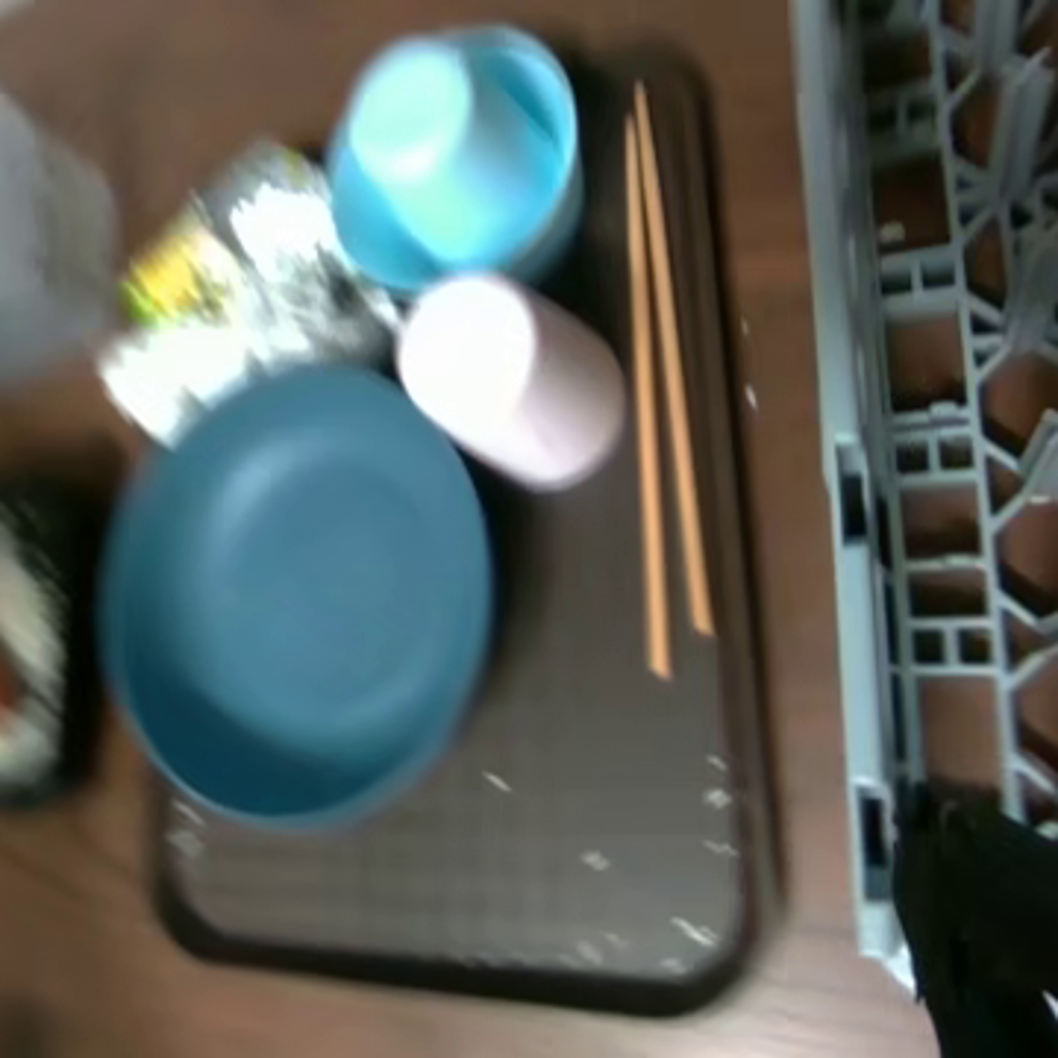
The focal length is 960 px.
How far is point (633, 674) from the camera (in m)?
0.383
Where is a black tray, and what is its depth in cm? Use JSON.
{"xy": [559, 883], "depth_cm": 38.4}
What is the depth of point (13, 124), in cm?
50.5
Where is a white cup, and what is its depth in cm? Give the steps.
Position in the image: (506, 365)
Endpoints: (467, 447), (558, 310)
Apparent size = √((558 − 467)² + (447 − 310)²) = 164 px
Actual size ≈ 6.0 cm
Depth = focal length × actual size / apparent size = 960 × 6.0 / 164 = 35.1 cm
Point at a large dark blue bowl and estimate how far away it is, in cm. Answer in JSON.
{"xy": [298, 556], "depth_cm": 46.7}
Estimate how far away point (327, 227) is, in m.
0.460
